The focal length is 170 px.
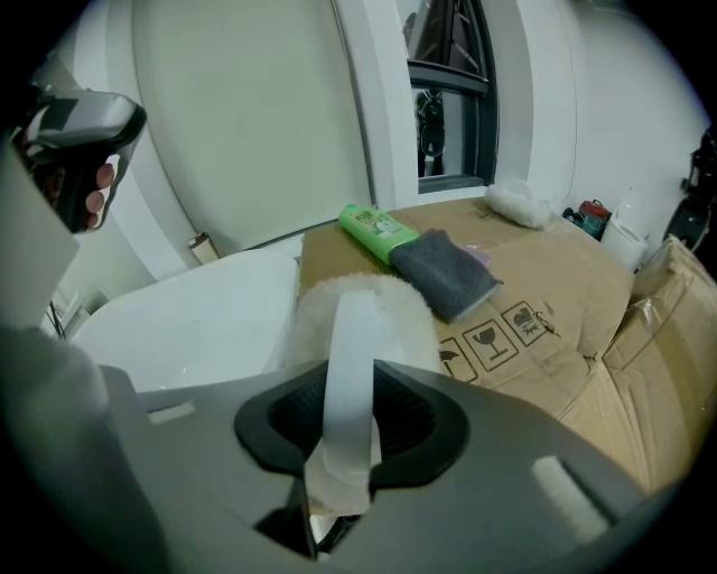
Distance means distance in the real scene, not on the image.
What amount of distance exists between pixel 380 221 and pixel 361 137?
49.0cm

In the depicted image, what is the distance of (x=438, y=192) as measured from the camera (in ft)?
2.797

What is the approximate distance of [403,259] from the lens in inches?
8.92

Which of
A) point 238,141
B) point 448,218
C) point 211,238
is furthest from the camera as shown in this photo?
point 211,238

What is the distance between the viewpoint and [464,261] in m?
0.222

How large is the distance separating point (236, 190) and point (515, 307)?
867mm

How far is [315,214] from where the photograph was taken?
0.685 metres

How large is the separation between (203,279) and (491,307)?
0.750 meters

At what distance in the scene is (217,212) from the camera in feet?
1.814

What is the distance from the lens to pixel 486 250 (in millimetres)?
260

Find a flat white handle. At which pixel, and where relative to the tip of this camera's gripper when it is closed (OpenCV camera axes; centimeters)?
[348,349], offset (0.2, -1.6, -1.8)

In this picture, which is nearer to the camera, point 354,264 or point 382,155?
point 354,264

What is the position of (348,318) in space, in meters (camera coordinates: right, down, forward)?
(-0.006, 0.022, 0.100)

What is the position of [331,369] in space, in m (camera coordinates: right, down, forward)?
(-0.014, 0.045, 0.081)

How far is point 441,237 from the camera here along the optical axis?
0.254 metres

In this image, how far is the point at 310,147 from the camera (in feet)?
1.689

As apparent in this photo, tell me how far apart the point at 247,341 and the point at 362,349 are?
387 millimetres

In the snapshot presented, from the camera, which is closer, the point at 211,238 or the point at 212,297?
the point at 212,297
